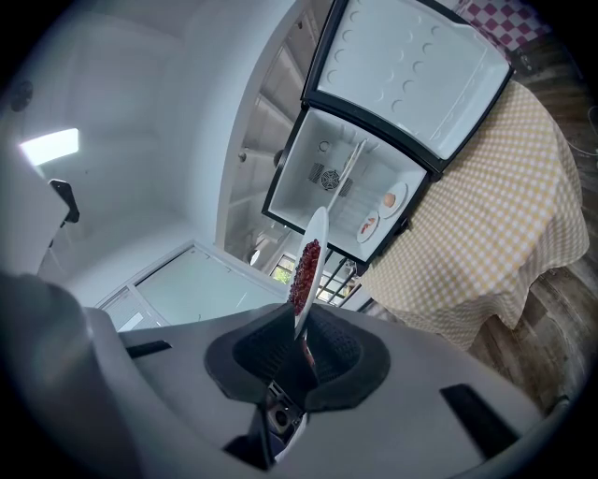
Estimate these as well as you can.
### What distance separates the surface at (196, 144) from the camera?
approx. 131 centimeters

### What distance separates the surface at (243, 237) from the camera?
approx. 462 centimeters

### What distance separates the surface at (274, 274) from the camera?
approx. 475 centimeters

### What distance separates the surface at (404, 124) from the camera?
approx. 25 centimeters

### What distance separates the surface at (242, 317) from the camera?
approx. 8 centimeters

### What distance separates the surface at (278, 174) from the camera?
approx. 45 centimeters

